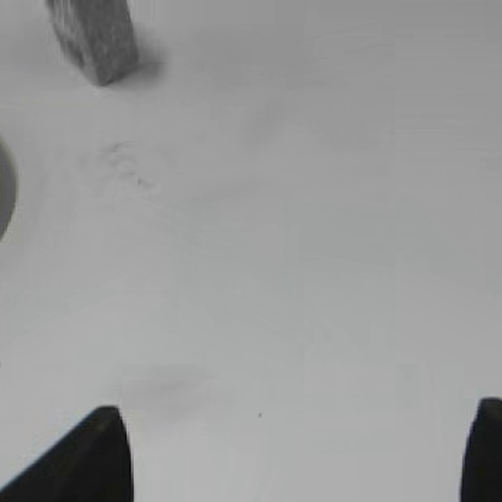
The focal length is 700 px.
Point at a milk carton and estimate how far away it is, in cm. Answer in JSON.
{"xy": [93, 37], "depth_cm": 45.9}
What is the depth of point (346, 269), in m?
0.381
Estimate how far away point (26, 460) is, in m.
0.327
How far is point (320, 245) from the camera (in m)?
0.394
